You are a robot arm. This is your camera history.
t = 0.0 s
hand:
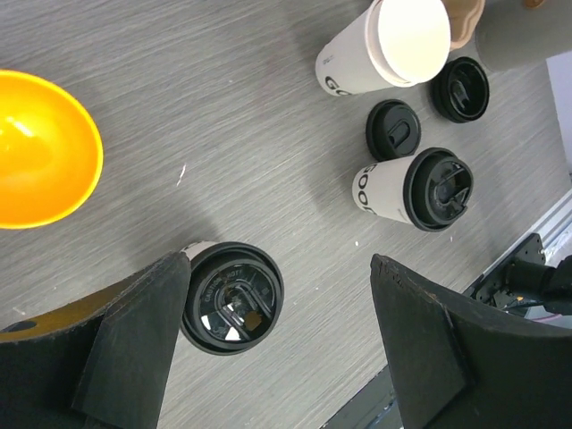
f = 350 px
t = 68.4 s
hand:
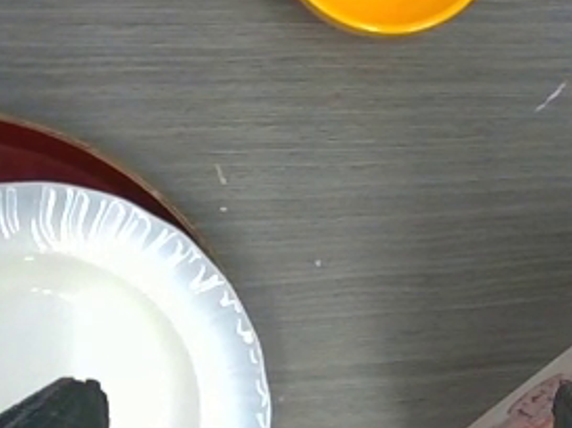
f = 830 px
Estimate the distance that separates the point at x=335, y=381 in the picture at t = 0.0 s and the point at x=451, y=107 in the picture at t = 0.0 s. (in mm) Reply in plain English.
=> Straight-line distance, the point at x=335, y=381 in the picture at t = 0.0 s to the point at x=451, y=107 in the picture at t = 0.0 s: 406 mm.
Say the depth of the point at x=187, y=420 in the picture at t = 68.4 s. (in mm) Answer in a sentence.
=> The camera is separated from the point at x=187, y=420 in the picture at t = 68.4 s by 389 mm.
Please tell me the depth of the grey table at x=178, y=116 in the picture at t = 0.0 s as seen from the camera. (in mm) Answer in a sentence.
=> The distance between the lens and the grey table at x=178, y=116 in the picture at t = 0.0 s is 352 mm.
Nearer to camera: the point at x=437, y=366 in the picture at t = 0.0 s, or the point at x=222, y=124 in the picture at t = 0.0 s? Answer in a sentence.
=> Between the point at x=437, y=366 in the picture at t = 0.0 s and the point at x=222, y=124 in the picture at t = 0.0 s, the lens is nearest to the point at x=437, y=366 in the picture at t = 0.0 s.
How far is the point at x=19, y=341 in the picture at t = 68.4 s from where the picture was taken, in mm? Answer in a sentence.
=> The point at x=19, y=341 in the picture at t = 68.4 s lies at roughly 393 mm from the camera.
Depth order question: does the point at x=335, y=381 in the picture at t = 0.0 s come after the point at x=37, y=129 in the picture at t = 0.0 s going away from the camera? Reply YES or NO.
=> YES
